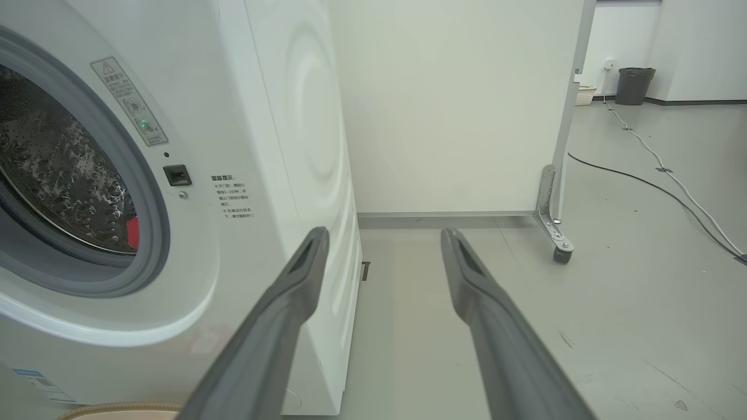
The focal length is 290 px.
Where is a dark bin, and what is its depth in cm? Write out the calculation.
Location: (635, 84)
Opposite edges: (618, 84), (648, 88)
Span in the image = √((648 - 618)² + (88 - 84)²) = 30 px
True span ≈ 23.6 cm
Depth = focal length · true span / span in the image = 290 · 23.6 / 30 = 228.1 cm
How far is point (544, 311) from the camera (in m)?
0.651
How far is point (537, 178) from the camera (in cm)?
84.6
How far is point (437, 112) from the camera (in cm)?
77.2
